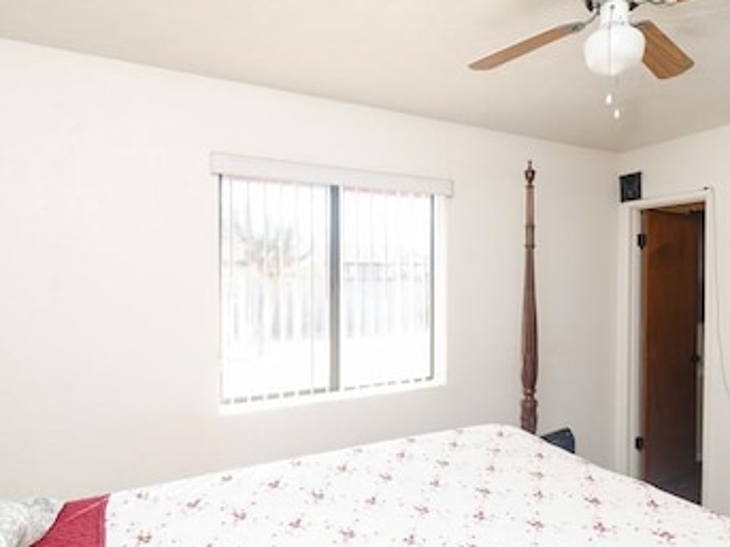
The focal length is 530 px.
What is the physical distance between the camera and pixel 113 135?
259 cm

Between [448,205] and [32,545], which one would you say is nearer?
[32,545]

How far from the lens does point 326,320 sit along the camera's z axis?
3.01m

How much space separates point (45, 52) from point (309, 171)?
1100 mm

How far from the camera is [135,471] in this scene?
2601mm

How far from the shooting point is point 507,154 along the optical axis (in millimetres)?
3255

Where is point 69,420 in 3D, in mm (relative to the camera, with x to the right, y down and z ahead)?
(-1149, 605, 2523)

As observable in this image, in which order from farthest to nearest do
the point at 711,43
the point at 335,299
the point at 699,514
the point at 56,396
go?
the point at 335,299
the point at 56,396
the point at 711,43
the point at 699,514

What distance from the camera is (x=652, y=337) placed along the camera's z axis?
341cm

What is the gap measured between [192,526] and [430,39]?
1797mm

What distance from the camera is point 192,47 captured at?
7.75ft

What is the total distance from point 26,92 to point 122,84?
0.33 meters

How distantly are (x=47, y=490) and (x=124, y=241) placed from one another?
41.1 inches

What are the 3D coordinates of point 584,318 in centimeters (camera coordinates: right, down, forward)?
(155, 31, 343)

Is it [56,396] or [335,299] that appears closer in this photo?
[56,396]

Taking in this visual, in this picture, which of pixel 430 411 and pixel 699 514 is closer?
pixel 699 514

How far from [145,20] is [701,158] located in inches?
116

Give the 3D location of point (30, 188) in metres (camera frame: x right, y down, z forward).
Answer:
(-1.26, -0.34, 2.50)

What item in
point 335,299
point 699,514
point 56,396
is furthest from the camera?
point 335,299

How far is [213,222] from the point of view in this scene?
2.72m

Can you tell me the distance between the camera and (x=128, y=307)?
8.54 feet

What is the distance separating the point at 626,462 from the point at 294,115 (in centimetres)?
312

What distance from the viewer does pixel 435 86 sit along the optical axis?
8.32ft
